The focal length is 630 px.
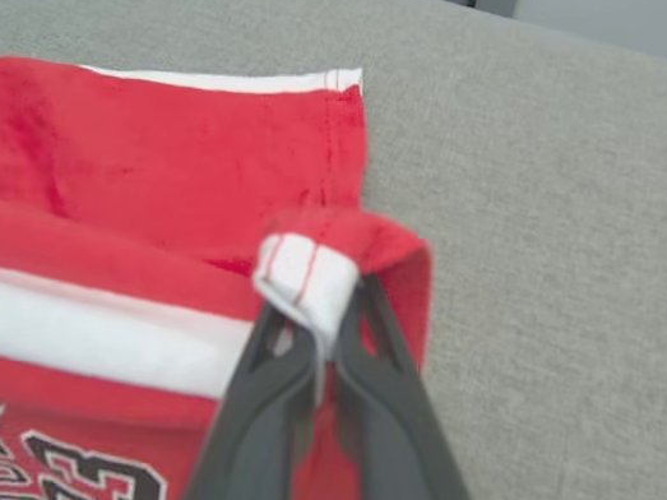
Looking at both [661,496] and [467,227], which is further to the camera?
[467,227]

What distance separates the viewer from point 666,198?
0.898 feet

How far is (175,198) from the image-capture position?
25.9 cm

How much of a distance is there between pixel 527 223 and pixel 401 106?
0.085 m

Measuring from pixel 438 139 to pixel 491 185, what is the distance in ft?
0.112

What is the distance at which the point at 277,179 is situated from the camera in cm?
26.7

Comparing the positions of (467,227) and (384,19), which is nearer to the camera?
(467,227)

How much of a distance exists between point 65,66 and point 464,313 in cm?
21.1

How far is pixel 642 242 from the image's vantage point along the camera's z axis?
0.260m

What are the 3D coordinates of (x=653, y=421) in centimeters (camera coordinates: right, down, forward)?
(11.2, 6.0, 21.9)

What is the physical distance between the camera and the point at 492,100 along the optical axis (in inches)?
12.10

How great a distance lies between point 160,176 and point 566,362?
178mm

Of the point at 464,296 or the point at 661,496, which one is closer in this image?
the point at 661,496

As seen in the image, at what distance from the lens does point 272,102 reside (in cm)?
29.1

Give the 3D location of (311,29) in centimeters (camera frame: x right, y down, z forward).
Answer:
(-1.2, -11.9, 33.5)

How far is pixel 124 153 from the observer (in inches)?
10.61

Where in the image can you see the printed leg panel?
(31, 478)

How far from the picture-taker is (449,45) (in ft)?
1.100
